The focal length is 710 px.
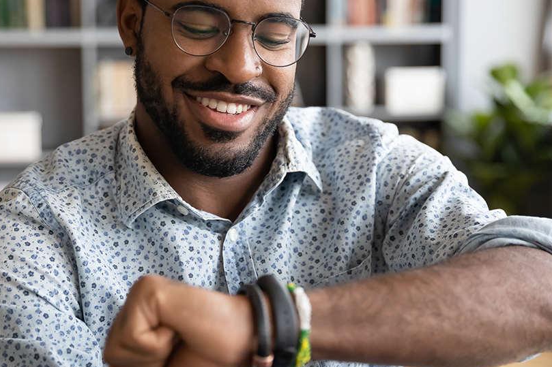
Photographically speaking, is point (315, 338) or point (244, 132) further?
point (244, 132)

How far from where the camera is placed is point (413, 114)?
4214mm

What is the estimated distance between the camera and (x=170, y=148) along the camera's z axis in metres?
1.24

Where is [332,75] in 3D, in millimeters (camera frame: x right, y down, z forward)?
(328, -625, 4119)

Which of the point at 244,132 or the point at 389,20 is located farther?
the point at 389,20

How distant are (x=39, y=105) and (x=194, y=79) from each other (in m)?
3.28

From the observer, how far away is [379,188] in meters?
1.26

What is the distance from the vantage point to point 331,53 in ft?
13.4

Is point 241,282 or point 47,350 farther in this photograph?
point 241,282

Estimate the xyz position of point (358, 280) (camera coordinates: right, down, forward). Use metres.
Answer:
(0.09, 0.11, 0.81)

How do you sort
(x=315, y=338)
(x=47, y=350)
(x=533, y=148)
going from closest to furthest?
(x=315, y=338)
(x=47, y=350)
(x=533, y=148)

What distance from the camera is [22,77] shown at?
4.14m

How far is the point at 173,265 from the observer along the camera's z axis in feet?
3.80

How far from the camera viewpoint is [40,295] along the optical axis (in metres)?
0.98

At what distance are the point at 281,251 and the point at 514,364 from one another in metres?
2.22

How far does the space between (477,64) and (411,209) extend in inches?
130

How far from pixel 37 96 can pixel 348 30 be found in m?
1.87

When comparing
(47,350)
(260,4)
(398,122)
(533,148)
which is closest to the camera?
(47,350)

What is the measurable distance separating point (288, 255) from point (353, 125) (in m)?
0.31

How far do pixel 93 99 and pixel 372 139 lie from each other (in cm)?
286

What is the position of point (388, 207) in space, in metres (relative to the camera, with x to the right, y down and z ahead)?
(0.20, 0.04, 1.26)

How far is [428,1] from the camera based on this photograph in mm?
4227

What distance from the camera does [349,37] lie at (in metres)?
4.08
